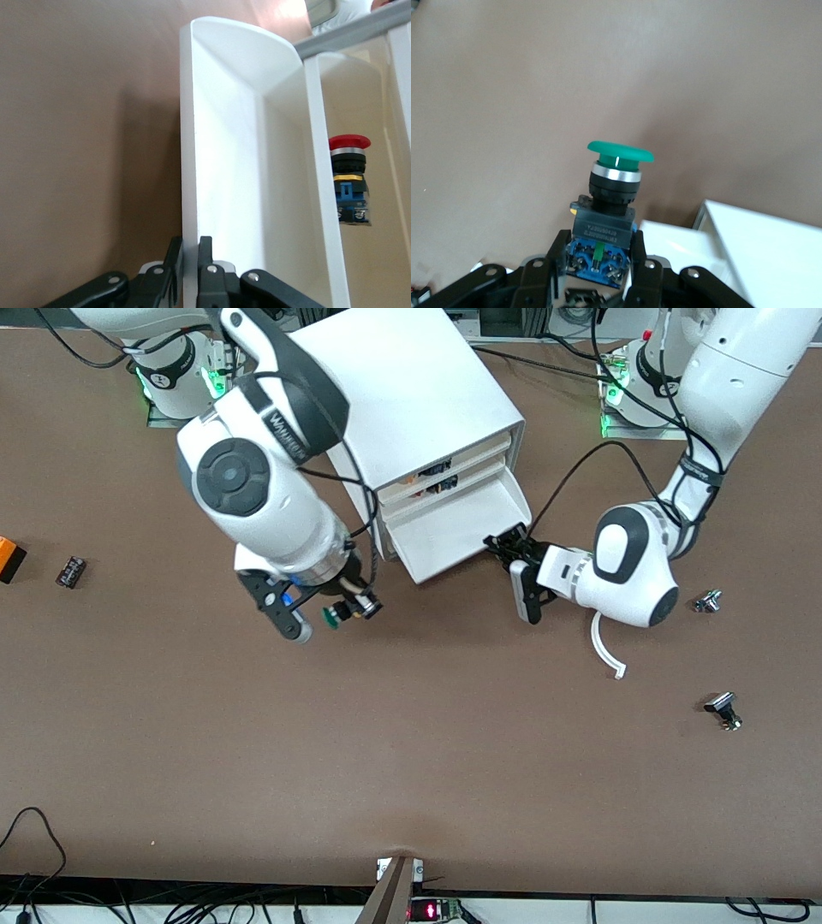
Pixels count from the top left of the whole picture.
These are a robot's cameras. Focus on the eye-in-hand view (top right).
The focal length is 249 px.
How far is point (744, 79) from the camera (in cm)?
37.4
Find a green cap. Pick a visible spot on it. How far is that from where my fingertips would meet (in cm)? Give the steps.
Where the fingertips would meet: pixel (602, 245), depth ≈ 16.4 cm
Green cap: pixel (619, 153), depth ≈ 13.9 cm
Ahead = object depth - fingertip depth = 13.9 - 16.4 = -2.5 cm
Right of the fingertips ≈ 1.2 cm
Down from the fingertips ≈ -6.0 cm
Distance = √(ahead² + right² + down²) = √((-2.5)² + 1.2² + (-6.0)²) = 6.6 cm
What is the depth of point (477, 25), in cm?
38.8
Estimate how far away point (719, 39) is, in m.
0.360
